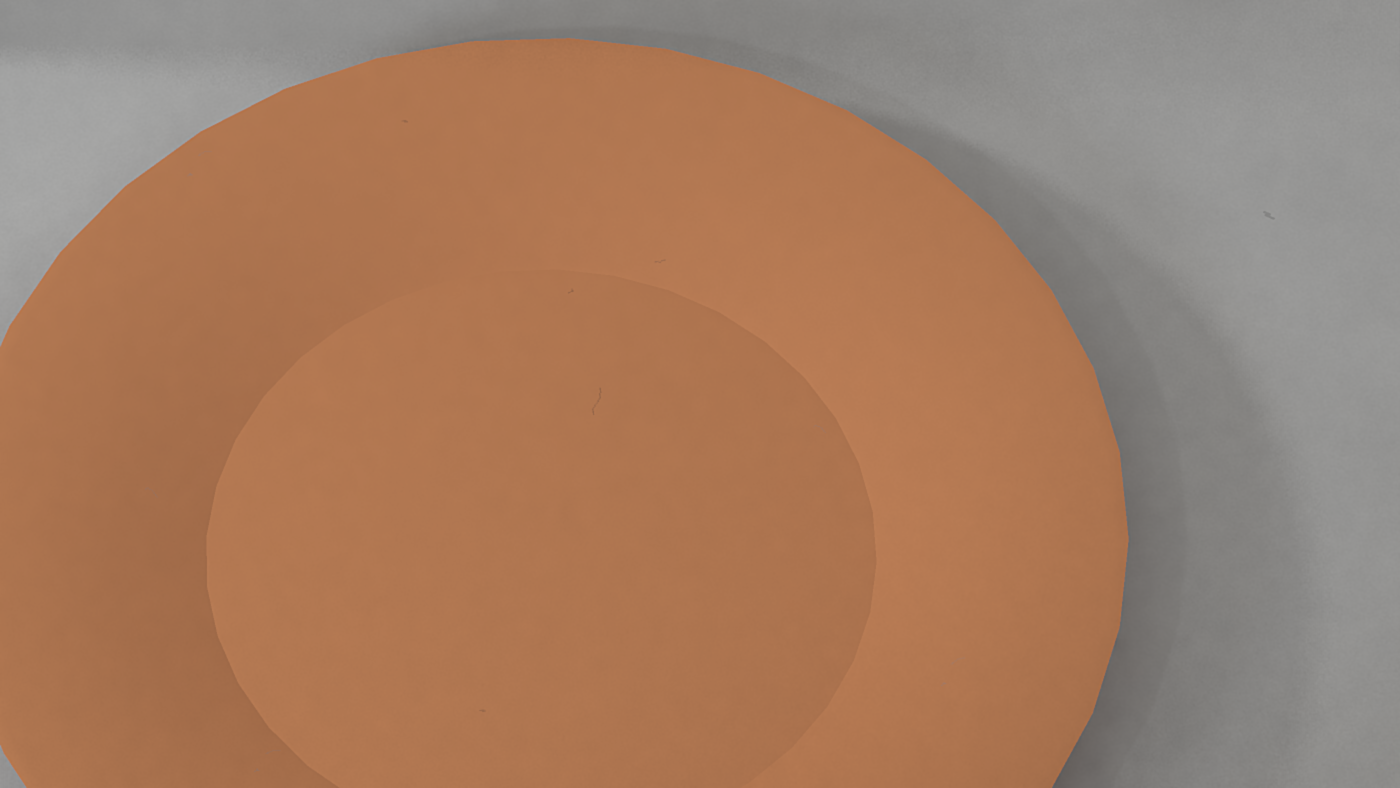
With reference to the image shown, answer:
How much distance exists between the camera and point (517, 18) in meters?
1.360

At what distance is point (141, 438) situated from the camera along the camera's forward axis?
128.8cm

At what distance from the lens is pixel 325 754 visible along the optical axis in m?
1.254

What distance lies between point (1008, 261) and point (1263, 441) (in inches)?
2.65

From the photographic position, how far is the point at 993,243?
1.308m

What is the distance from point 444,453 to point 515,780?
81 millimetres

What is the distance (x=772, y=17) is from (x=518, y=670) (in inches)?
7.09

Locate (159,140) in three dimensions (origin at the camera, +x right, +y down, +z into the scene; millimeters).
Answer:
(-120, -56, 1341)

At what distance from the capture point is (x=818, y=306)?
131.0 centimetres

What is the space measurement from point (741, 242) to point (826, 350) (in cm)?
3.2

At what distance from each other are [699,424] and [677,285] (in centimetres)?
3.6

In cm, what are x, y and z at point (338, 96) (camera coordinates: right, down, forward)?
(-7.9, -6.5, 132.7)

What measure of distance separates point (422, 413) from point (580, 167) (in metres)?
0.069

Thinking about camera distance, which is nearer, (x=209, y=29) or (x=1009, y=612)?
(x=1009, y=612)

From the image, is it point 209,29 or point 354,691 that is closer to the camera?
point 354,691

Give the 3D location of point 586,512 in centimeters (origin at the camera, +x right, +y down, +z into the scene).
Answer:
(-2.4, 2.5, 128.6)

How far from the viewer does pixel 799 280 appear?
1313mm

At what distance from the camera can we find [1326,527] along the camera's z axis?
4.237 feet

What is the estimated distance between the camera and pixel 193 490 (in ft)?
4.219

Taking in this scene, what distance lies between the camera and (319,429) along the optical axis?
1296 mm
